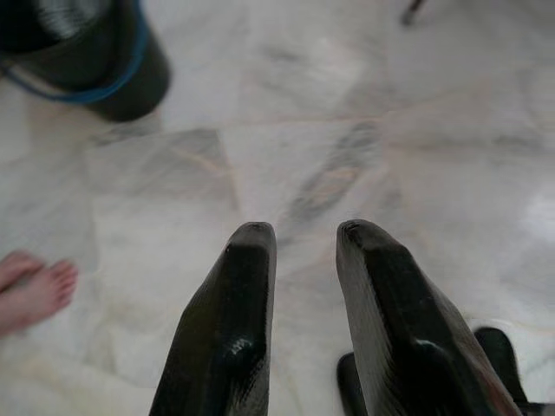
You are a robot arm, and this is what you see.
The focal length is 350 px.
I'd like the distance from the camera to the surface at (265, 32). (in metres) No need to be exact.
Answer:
0.84 metres
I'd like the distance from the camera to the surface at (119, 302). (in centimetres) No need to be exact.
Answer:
72 centimetres
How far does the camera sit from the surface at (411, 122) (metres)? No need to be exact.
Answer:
0.76 metres
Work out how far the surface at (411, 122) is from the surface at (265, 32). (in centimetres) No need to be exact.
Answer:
40 centimetres
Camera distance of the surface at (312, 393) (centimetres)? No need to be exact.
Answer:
62 centimetres
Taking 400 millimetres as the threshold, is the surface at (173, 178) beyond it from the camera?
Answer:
yes
